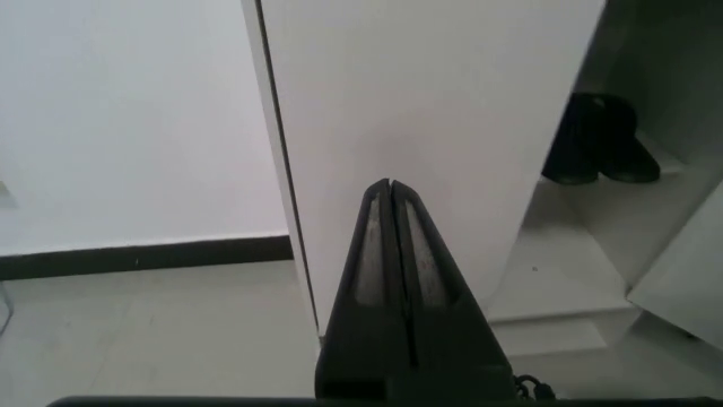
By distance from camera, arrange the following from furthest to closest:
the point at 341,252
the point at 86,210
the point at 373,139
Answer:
the point at 86,210
the point at 341,252
the point at 373,139

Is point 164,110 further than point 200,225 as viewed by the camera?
No

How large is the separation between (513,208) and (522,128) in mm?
91

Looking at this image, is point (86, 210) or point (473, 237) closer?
point (473, 237)

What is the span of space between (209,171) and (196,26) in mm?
223

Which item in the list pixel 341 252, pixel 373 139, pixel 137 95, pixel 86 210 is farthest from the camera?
pixel 86 210

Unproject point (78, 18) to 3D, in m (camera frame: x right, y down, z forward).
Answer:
(-0.341, -0.231, 0.446)

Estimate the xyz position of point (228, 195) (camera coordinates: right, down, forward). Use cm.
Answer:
(-22.6, -2.5, 63.8)

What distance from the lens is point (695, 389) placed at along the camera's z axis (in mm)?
565

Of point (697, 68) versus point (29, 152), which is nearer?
point (697, 68)

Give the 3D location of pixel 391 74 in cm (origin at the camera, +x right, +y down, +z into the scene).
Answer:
(2.1, -9.2, 25.2)

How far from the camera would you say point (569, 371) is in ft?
1.928

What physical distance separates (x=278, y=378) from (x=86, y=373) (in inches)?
12.33

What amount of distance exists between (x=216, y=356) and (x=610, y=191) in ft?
2.207

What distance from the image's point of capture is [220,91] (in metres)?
0.515

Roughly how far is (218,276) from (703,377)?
33.08 inches

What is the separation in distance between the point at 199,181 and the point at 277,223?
0.154m

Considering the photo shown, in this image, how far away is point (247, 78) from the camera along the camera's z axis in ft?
1.657

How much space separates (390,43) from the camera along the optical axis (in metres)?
0.239

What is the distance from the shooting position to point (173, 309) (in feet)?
2.210

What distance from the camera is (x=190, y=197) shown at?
63.6 centimetres

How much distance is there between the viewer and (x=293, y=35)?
0.745ft

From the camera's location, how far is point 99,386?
577 millimetres
